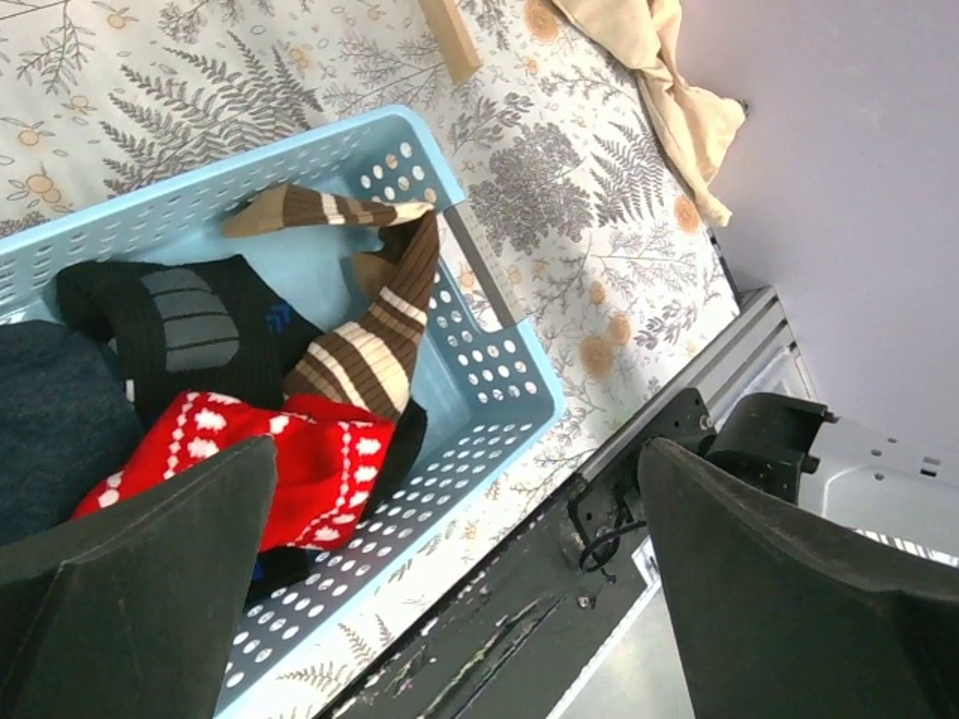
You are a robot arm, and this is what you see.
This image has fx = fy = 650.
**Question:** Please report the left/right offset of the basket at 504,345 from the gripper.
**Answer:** It's 0.024 metres to the right.

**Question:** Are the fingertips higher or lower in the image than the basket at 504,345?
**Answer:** In the image, the fingertips appear lower than the basket at 504,345.

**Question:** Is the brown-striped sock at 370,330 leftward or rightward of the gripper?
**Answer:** Should be left.

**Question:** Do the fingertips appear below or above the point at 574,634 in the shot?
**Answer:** The fingertips appear above the point at 574,634 in the shot.

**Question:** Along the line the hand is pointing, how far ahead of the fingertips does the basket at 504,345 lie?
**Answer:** Something like 0.187 metres.

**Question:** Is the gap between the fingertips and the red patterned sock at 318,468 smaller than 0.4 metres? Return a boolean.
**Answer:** True

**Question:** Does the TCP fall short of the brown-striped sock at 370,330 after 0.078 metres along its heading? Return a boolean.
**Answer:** True

